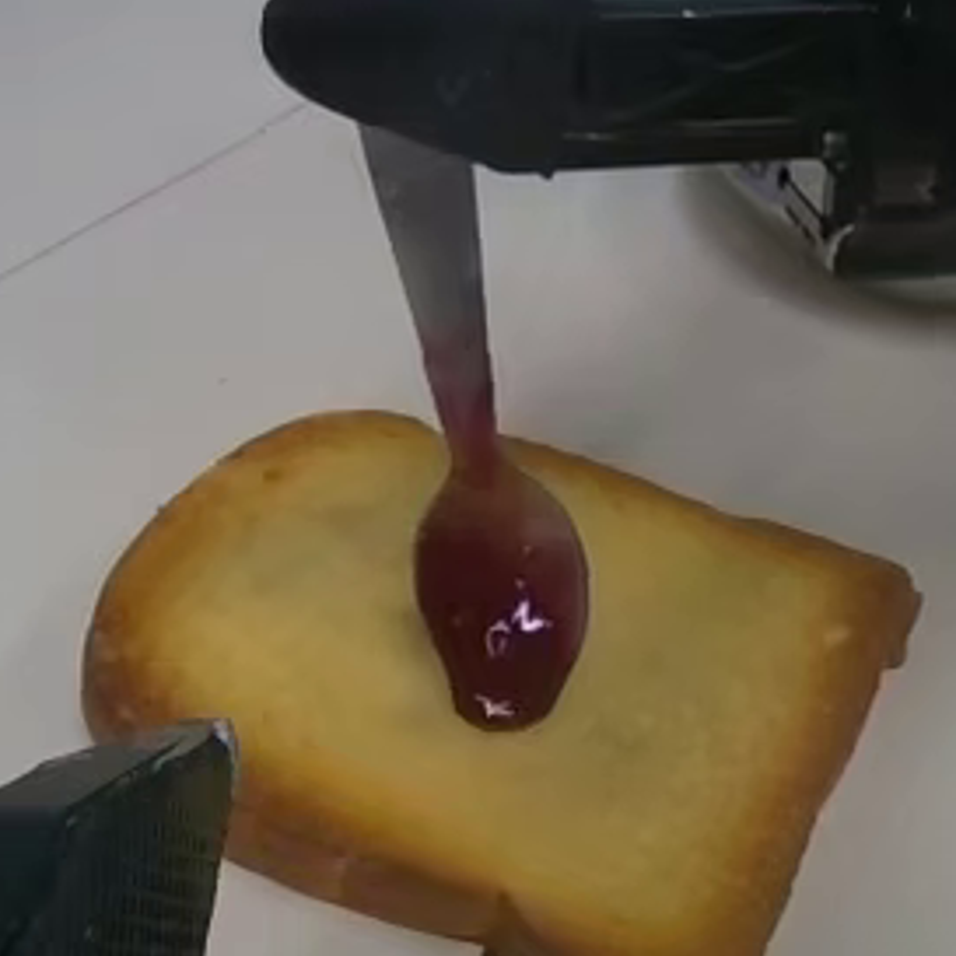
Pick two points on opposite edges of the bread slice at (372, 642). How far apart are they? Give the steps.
Real size ≈ 13.0 cm
Endpoints: (138, 538), (806, 836)
Apparent size = √((806 - 138)² + (836 - 538)²) = 731 px
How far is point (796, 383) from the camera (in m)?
0.341
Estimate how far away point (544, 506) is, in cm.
24.0
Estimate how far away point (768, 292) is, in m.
0.368
